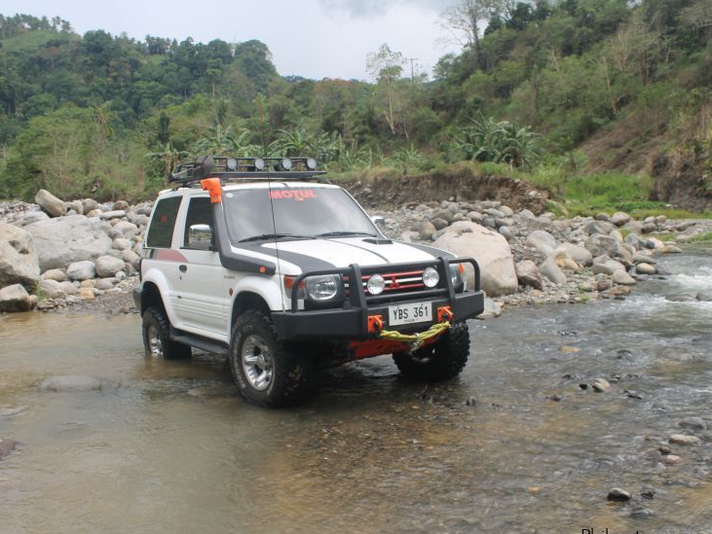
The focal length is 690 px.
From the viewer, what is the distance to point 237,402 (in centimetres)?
654

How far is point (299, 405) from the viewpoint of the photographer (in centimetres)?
608

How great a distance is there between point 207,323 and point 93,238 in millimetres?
12201

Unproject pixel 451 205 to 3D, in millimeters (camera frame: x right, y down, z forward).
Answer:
(3152, -2029, 22948)

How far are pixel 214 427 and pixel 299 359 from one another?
914 millimetres

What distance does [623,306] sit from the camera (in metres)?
11.4

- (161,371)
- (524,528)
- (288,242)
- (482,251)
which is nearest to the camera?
(524,528)

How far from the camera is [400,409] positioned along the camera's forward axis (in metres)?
6.15

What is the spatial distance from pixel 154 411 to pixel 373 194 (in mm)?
27464

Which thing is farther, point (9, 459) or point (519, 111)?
point (519, 111)

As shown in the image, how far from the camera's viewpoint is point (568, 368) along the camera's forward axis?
7.53 m

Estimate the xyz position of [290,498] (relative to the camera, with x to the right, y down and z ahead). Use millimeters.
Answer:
(-411, 1459, 4376)

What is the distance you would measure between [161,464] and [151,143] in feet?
213

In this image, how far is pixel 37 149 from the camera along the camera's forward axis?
52785 millimetres

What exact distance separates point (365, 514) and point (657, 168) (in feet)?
111

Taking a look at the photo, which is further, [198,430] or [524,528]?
[198,430]

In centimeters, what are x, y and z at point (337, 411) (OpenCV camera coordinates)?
(-16, 128, 612)

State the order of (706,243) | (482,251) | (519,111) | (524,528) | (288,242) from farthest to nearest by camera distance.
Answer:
(519,111)
(706,243)
(482,251)
(288,242)
(524,528)

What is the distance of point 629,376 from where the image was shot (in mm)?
6985

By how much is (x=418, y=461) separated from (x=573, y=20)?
65.1 m

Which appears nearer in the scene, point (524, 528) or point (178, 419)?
point (524, 528)

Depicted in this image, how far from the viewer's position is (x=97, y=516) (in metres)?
4.19

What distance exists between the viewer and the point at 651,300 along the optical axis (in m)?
11.9
